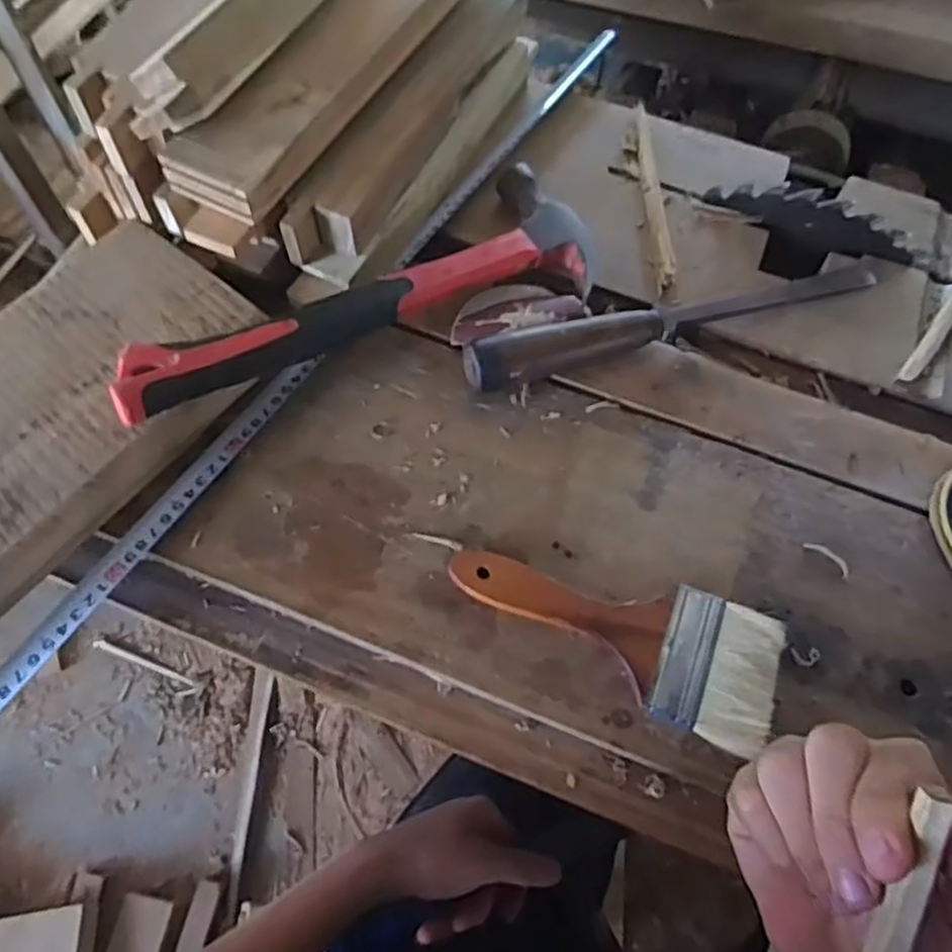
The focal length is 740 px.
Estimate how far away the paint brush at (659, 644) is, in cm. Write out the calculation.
Edge pixels: (451, 555), (774, 708)
Actual span across the view ≈ 19.8 cm
Span in pixels = √((774 - 451)² + (708 - 555)²) = 357 px
Distance = focal length × actual span / span in pixels = 740 × 19.8 / 357 = 41.0 cm
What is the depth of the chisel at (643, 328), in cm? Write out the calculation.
Edge pixels: (464, 370), (875, 279)
Actual span across the view ≈ 28.4 cm
Span in pixels = √((875 - 464)² + (370 - 279)²) = 421 px
Distance = focal length × actual span / span in pixels = 740 × 28.4 / 421 = 49.9 cm
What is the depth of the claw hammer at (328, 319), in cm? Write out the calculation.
Edge pixels: (116, 362), (585, 227)
Actual span across the view ≈ 30.6 cm
Span in pixels = √((585 - 116)² + (362 - 227)²) = 488 px
Distance = focal length × actual span / span in pixels = 740 × 30.6 / 488 = 46.4 cm
